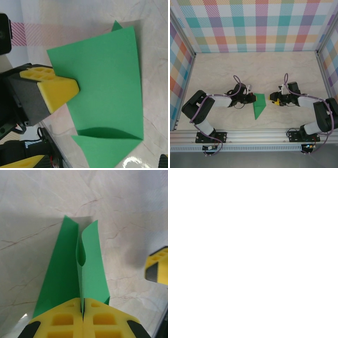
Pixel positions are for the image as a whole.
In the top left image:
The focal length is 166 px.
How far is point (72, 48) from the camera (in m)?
0.159
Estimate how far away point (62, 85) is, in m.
0.165
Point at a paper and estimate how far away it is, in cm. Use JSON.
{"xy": [103, 92], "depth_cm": 16.4}
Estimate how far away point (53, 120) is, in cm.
43.9
